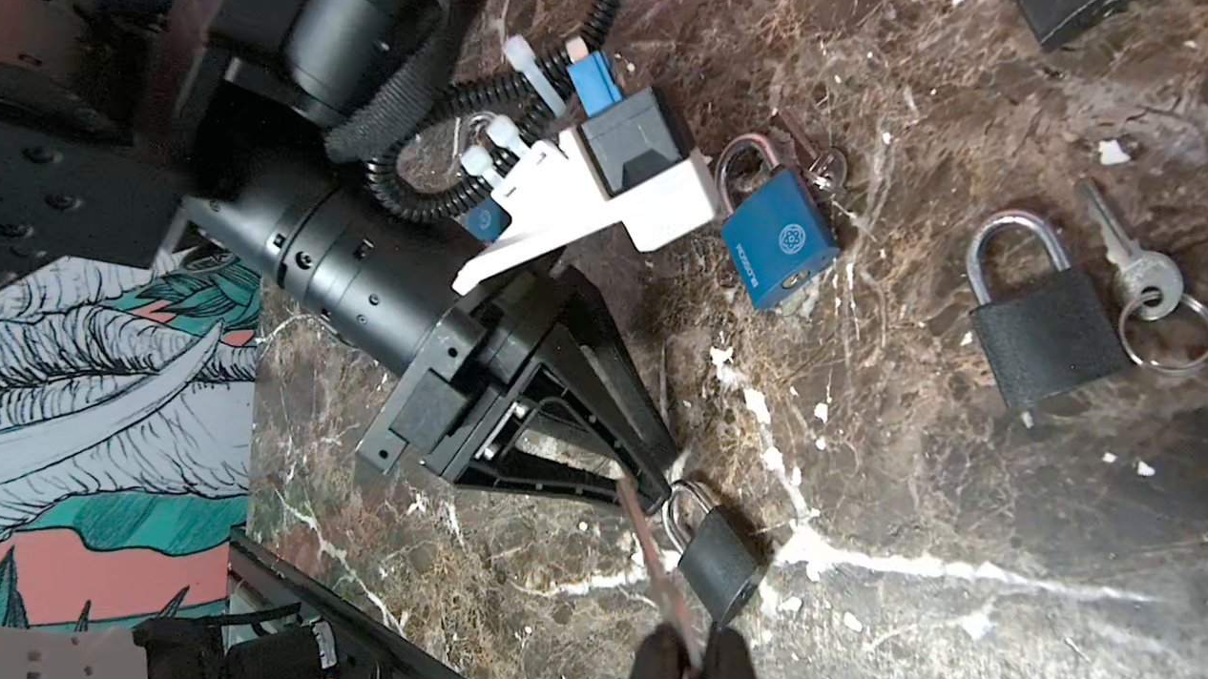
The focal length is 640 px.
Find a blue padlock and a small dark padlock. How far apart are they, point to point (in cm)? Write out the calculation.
Blue padlock: pixel (782, 247), depth ≈ 22.8 cm
Small dark padlock: pixel (719, 565), depth ≈ 24.0 cm
Difference across the image ≈ 11.2 cm
Depth difference = 24.0 - 22.8 = 1.2 cm
Straight-line distance = √(difference across the image² + depth difference²) = √(11.2² + 1.2²) = 11.3 cm
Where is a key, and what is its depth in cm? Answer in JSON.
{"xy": [1152, 279], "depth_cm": 16.4}
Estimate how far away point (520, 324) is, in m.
0.21
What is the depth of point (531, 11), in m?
0.38
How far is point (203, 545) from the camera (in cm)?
70.3
